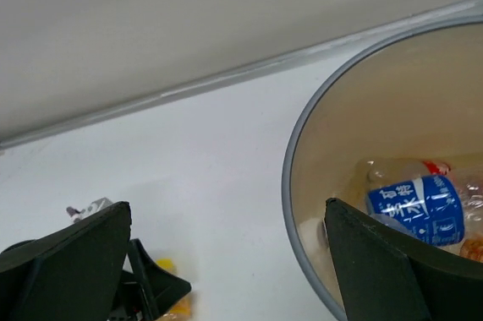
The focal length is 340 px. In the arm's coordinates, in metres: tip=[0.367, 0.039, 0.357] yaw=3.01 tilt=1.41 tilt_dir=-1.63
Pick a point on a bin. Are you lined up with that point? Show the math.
Bin: pixel (425, 93)
Going straight down, the gripper lands at: (336, 299)
Gap right in the image ≈ 0.123 m
Gap up in the image ≈ 0.135 m
Image right, in the arm's axes = (cos(yaw), sin(yaw)) = (cos(3.01), sin(3.01)) = (-0.991, 0.131)
Image up, in the arm's axes = (-sin(yaw), cos(yaw)) = (-0.131, -0.991)
Move = gap right * image right + gap up * image up = 0.123 * (-0.991, 0.131) + 0.135 * (-0.131, -0.991) = (-0.140, -0.118) m
Target = tip + move = (0.367, 0.039) + (-0.140, -0.118) = (0.227, -0.079) m
Length of the move = sqrt((-0.140)^2 + (-0.118)^2) = 0.183 m
Lined up (within 0.02 m)? 0.183 >= 0.02, so no
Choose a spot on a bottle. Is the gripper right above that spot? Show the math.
Bottle: pixel (454, 207)
Going straight down, the gripper lands at: (336, 299)
Gap right in the image ≈ 0.127 m
Gap up in the image ≈ 0.048 m
Image right, in the arm's axes = (cos(yaw), sin(yaw)) = (cos(3.01), sin(3.01)) = (-0.991, 0.131)
Image up, in the arm's axes = (-sin(yaw), cos(yaw)) = (-0.131, -0.991)
Move = gap right * image right + gap up * image up = 0.127 * (-0.991, 0.131) + 0.048 * (-0.131, -0.991) = (-0.132, -0.031) m
Target = tip + move = (0.367, 0.039) + (-0.132, -0.031) = (0.235, 0.008) m
Length of the move = sqrt((-0.132)^2 + (-0.031)^2) = 0.136 m
Lined up (within 0.02 m)? 0.136 >= 0.02, so no
